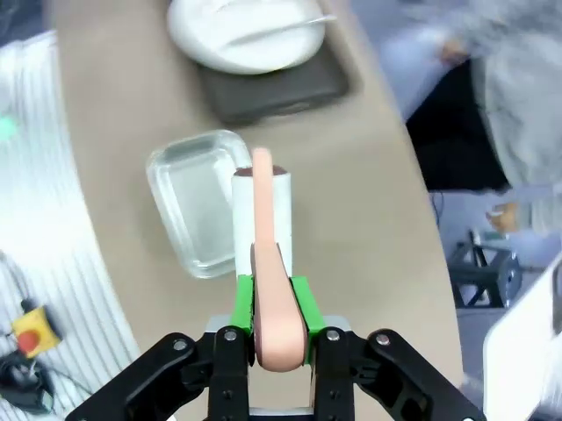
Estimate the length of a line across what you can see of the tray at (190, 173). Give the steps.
Actual size ≈ 18.9 cm
Edges: (189, 138), (232, 269)
Size in pixels = √((232 − 189)² + (269 − 138)²) = 138 px
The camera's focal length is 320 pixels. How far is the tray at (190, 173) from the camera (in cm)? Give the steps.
Distance from the camera = focal length × actual size ÷ size in pixels = 320 × 18.9 ÷ 138 = 43.8 cm
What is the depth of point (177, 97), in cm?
46.1
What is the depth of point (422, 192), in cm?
59.6
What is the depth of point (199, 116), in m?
0.470
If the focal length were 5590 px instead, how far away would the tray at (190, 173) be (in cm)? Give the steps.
Distance from the camera = focal length × actual size ÷ size in pixels = 5590 × 18.9 ÷ 138 = 765.6 cm
